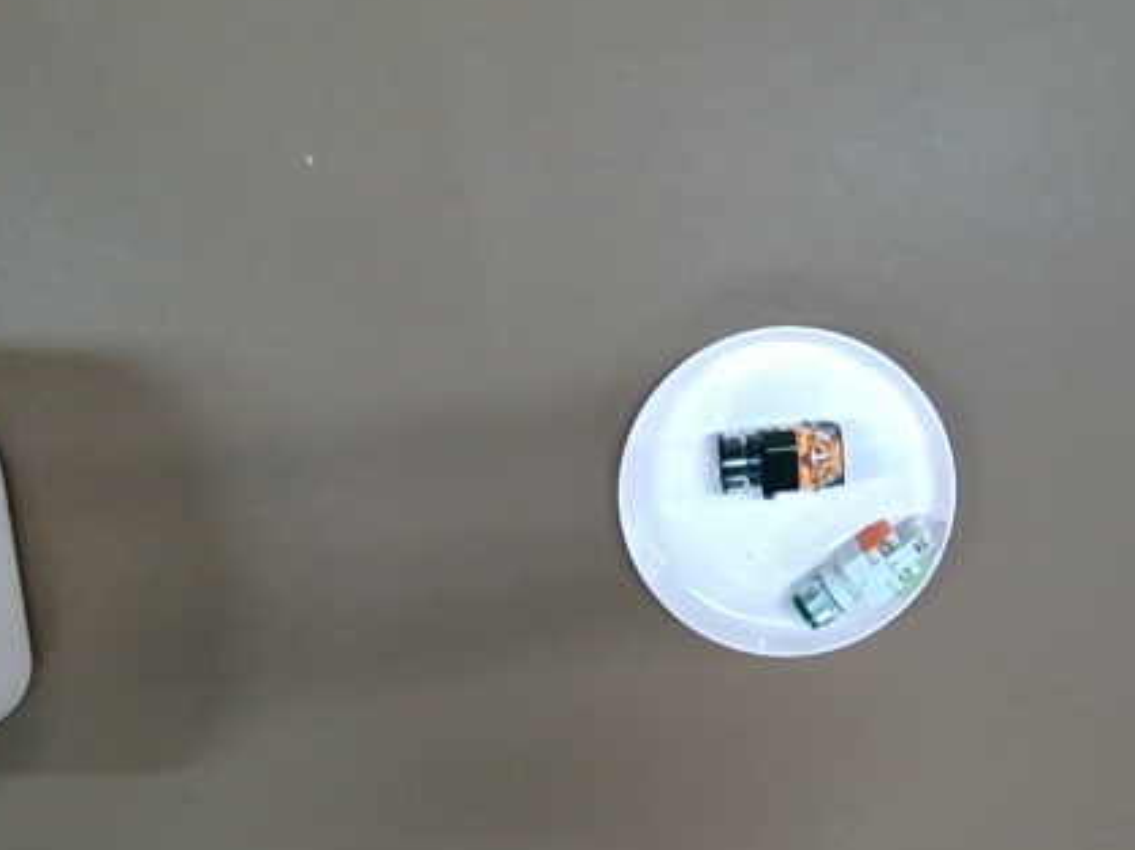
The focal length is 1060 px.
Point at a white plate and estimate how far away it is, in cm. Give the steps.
Pixel: (723, 560)
Edges: (620, 491), (954, 491)
Apparent size = 954 - 620 = 334 px
True size ≈ 18.5 cm
Distance = focal length * true size / apparent size = 1060 * 18.5 / 334 = 58.7 cm
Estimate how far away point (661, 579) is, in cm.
59.6
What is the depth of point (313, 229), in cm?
56.7
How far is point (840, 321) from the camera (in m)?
0.572
